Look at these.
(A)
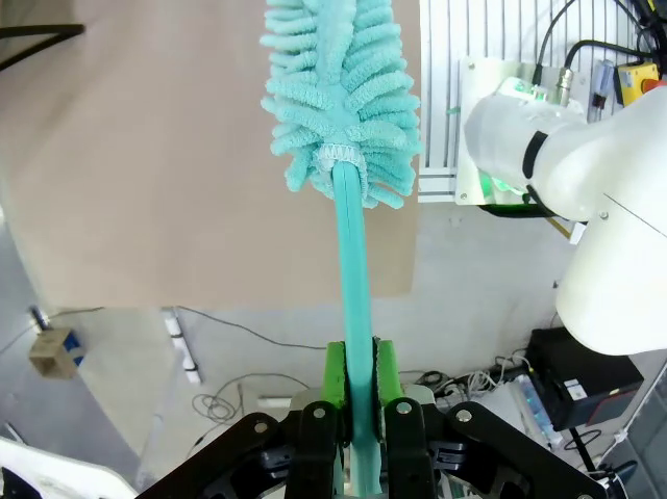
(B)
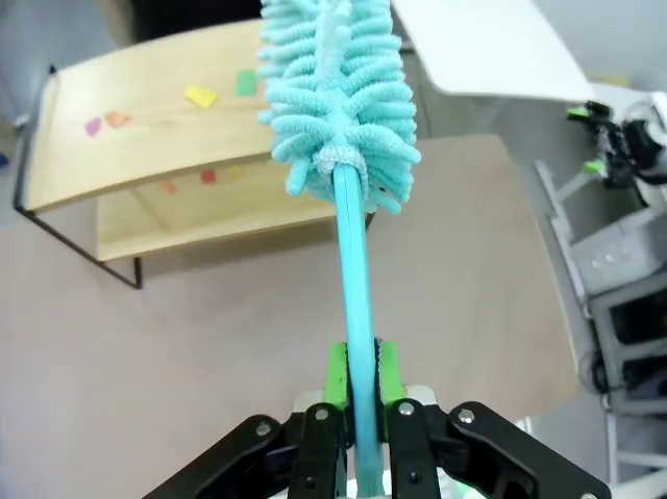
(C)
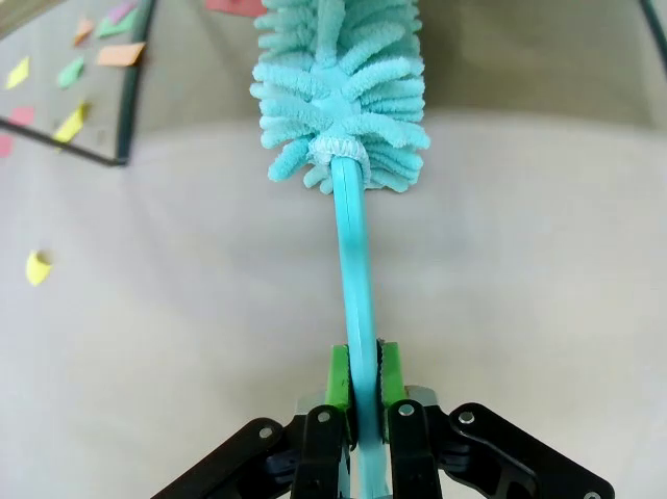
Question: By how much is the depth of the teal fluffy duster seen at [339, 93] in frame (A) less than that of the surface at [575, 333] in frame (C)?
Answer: 0.049 m.

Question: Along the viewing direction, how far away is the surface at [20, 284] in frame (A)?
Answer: Around 1.542 m.

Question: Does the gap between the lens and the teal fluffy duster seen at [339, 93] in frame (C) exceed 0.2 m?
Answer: No.

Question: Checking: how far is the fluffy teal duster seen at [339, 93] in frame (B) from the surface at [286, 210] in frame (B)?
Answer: Around 0.373 m.

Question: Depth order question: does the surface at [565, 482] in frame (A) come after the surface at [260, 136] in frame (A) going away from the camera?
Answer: No.

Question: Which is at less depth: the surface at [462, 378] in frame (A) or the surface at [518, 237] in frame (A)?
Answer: The surface at [518, 237] in frame (A).

